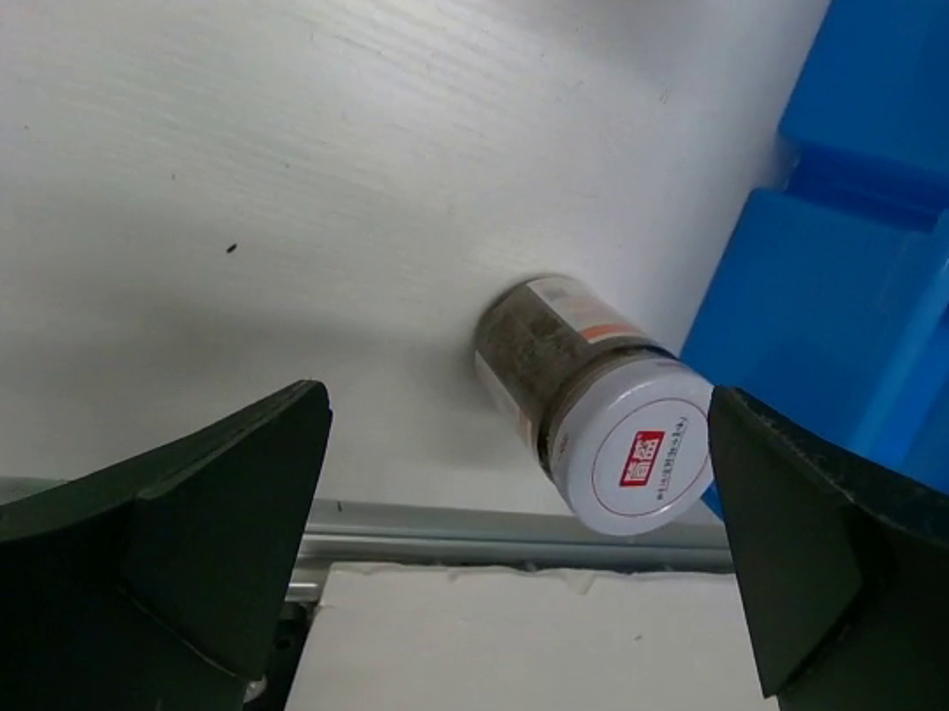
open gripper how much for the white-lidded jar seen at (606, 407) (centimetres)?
Around 5.6 centimetres across.
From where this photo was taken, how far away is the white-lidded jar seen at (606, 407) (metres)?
It's 0.208 metres away.
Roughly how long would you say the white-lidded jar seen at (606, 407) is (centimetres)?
I'd put the white-lidded jar seen at (606, 407) at 10.4 centimetres.
